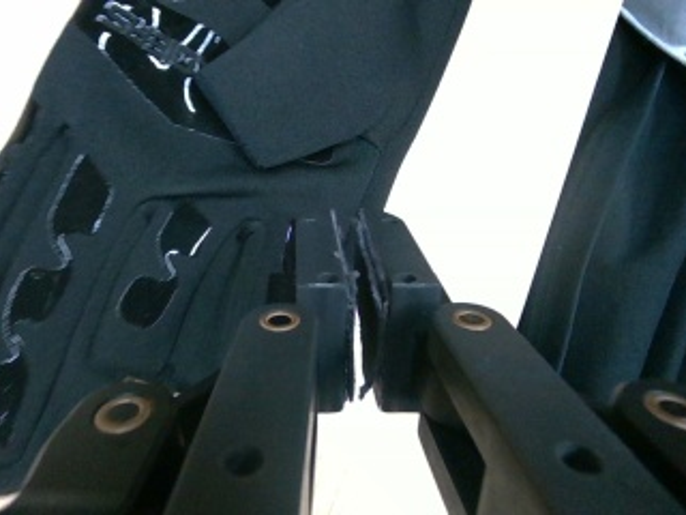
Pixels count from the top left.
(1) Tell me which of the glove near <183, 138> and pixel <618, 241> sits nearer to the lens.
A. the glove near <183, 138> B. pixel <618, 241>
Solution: A. the glove near <183, 138>
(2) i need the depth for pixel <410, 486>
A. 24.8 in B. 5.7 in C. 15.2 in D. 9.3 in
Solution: B. 5.7 in
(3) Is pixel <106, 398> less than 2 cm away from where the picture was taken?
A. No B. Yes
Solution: A. No
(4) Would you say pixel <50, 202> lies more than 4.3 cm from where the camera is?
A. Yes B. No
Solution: A. Yes
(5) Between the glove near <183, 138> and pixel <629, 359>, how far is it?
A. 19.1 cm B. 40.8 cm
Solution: A. 19.1 cm
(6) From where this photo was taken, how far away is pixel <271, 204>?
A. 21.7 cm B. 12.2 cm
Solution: B. 12.2 cm
